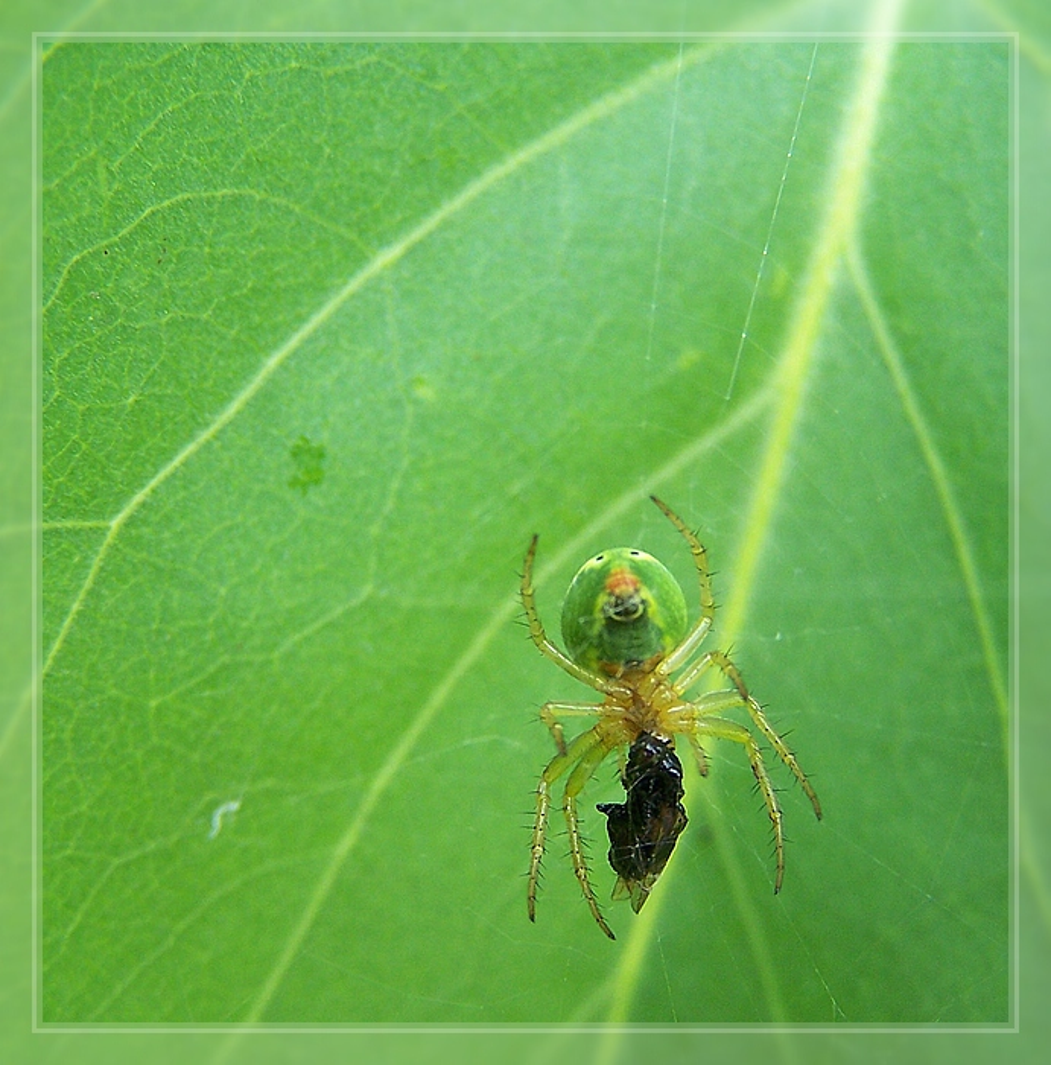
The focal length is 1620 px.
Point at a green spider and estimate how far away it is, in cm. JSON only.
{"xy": [641, 712], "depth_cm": 5.9}
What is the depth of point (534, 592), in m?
0.06
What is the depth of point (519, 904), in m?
0.06
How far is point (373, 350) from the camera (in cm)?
5.5
